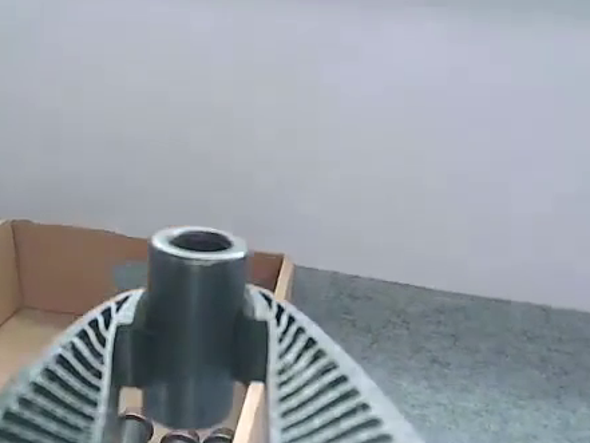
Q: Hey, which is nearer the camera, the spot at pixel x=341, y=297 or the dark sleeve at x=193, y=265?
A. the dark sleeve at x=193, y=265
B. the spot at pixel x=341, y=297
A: A
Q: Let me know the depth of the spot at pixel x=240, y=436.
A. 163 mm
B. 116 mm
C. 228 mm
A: C
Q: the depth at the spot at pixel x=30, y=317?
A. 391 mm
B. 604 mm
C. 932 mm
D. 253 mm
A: A
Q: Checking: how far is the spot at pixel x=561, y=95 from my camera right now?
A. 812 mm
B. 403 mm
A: B
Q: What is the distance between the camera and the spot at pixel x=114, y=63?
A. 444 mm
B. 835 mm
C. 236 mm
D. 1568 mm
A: A
